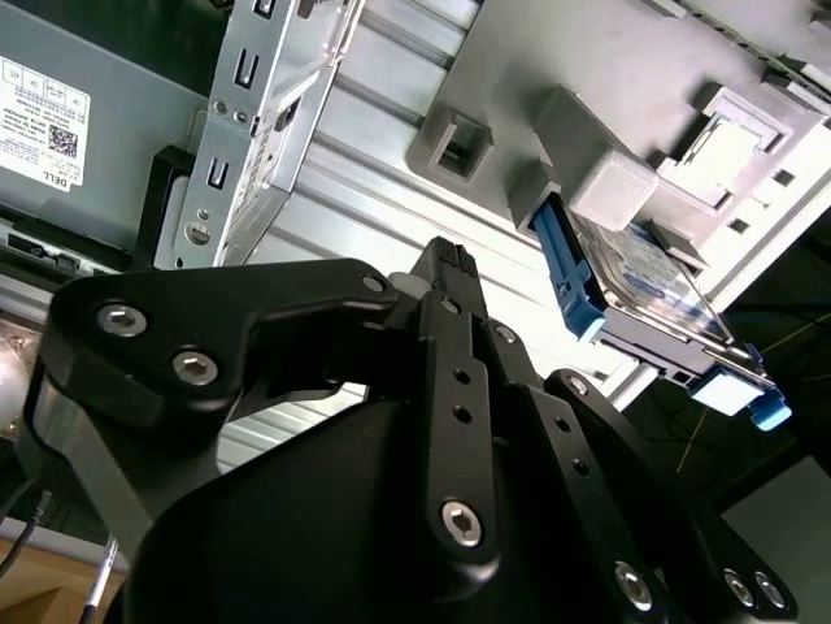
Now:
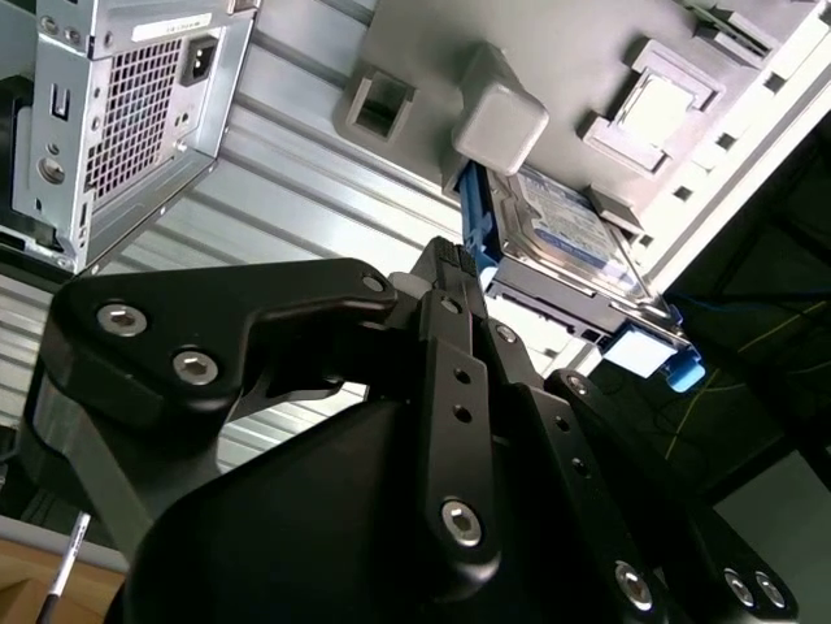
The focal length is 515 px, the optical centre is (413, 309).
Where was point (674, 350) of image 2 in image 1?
[761, 391]
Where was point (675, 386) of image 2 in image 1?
[761, 424]
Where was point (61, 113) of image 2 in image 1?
[216, 183]
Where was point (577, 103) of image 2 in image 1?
[644, 143]
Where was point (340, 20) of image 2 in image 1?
[420, 63]
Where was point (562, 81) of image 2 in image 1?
[632, 123]
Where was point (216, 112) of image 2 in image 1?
[293, 149]
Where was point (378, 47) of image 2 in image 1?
[457, 90]
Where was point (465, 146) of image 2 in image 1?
[579, 206]
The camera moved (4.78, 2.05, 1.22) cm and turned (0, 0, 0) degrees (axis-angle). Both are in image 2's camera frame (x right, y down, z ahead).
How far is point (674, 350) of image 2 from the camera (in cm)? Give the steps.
Same point in image 1: (761, 391)
Lens distortion: small
Without the rotation = (761, 391) rotated by (0, 0, 0) degrees = (761, 391)
Parallax in x = 761 - 674 = 87 px
Pixels from centre = 761 - 413 = 348 px
Depth = (focal length * move right - pixels from centre * move ahead) / parallax = (515 * 4.78 - 348 * 1.22) / 87 = (2461.7 - 424.56) / 87 = 2037.14 / 87 = 23.4 cm
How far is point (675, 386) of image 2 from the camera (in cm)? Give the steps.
Same point in image 1: (761, 424)
Lens distortion: small
Without the rotation = (761, 424) rotated by (0, 0, 0) degrees = (761, 424)
Parallax in x = 761 - 675 = 86 px
Pixels from centre = 761 - 413 = 348 px
Depth = (focal length * move right - pixels from centre * move ahead) / parallax = (515 * 4.78 - 348 * 1.22) / 86 = (2461.7 - 424.56) / 86 = 2037.14 / 86 = 23.7 cm
